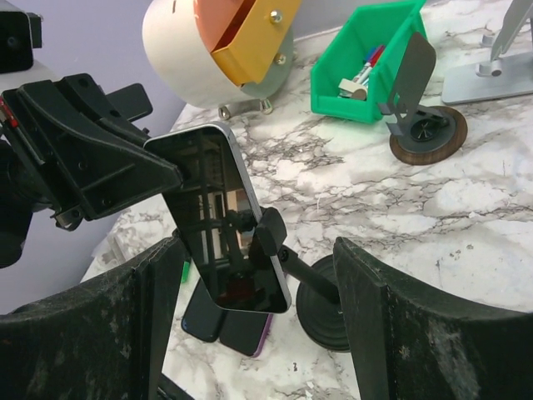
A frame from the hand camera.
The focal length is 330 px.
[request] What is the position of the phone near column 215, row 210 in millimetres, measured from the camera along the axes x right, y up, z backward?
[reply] -35, -5, -216
